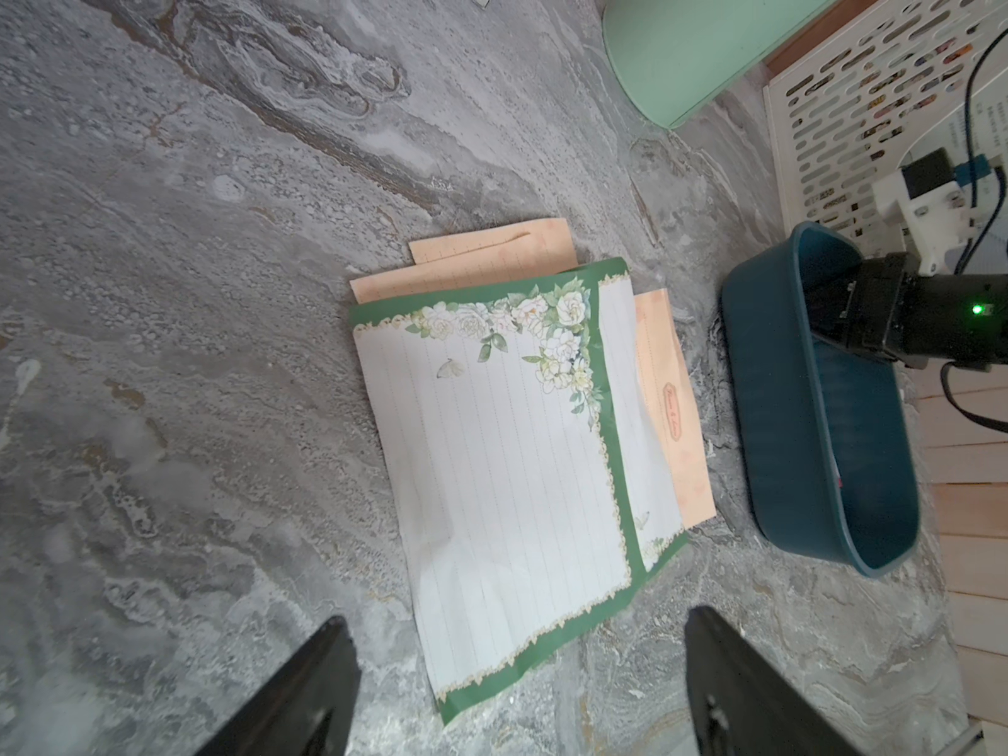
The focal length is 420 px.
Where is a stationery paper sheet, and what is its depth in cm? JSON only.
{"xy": [500, 371], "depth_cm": 20.1}
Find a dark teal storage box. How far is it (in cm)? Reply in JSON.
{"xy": [819, 402], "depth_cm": 28.1}
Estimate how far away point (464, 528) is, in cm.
18.7
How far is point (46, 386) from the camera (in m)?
0.132
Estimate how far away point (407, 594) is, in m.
0.180
